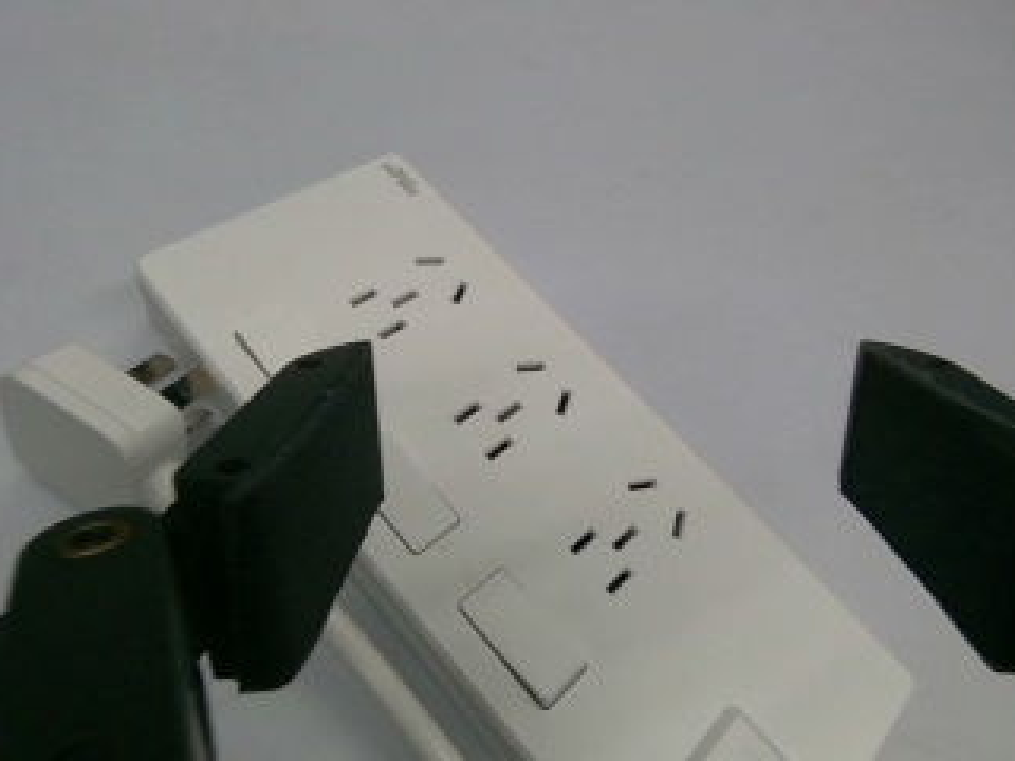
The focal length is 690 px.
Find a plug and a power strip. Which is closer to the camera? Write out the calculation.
Plug: pixel (99, 439), depth ≈ 14.2 cm
Power strip: pixel (594, 594), depth ≈ 16.3 cm
Comparison: 14.2 < 16.3
Answer: plug
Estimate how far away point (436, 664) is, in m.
0.152
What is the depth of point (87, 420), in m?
0.141
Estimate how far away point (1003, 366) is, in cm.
28.1
